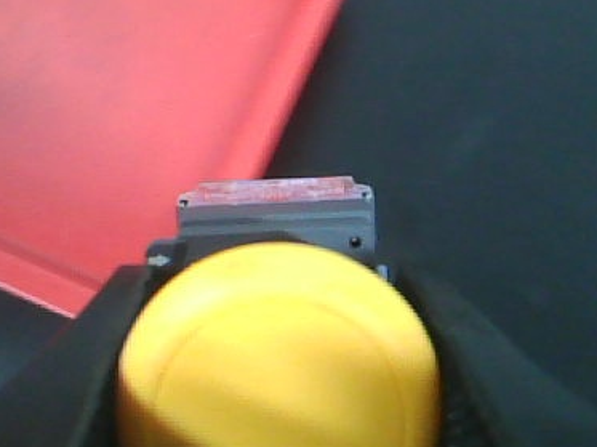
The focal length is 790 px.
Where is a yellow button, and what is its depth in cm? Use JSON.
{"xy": [280, 374], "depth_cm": 8.6}
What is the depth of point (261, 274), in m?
0.093
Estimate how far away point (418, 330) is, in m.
0.093
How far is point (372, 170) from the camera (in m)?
0.403
